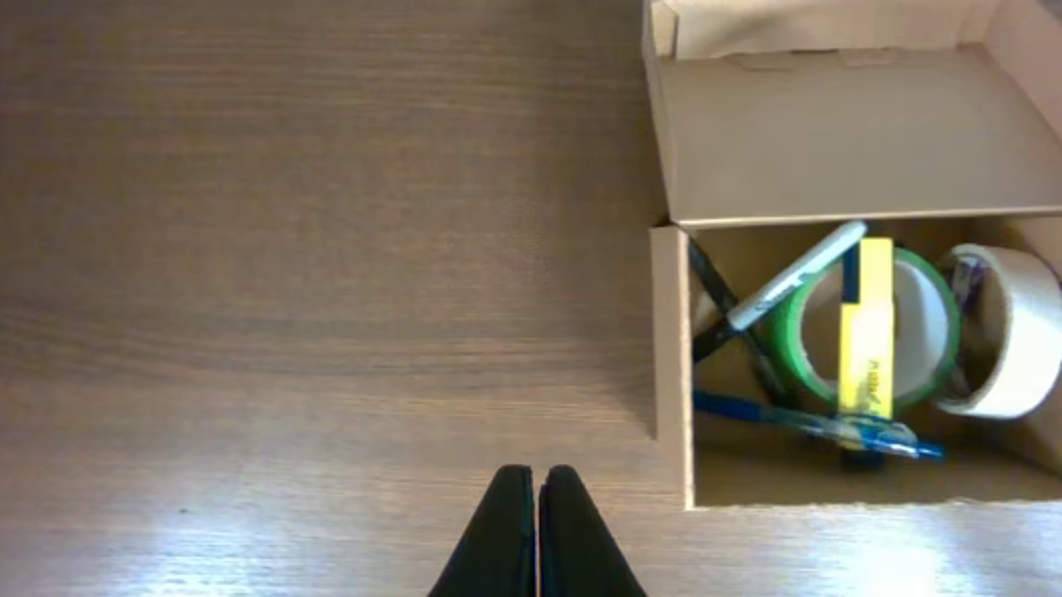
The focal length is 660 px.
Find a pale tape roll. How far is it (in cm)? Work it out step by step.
Position in the image: (1006, 288)
Edges: (1002, 419), (1004, 250)
Span in the image = sqrt((1004 - 1002)**2 + (419 - 250)**2) = 169 px
Actual span ~ 8.2 cm
Distance from the camera = focal length * actual span / span in the image = 660 * 8.2 / 169 = 32.0 cm
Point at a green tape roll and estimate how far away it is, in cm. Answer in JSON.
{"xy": [805, 314], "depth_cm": 35.0}
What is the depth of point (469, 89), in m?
0.398
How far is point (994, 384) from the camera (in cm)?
30.4
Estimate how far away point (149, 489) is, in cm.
41.9
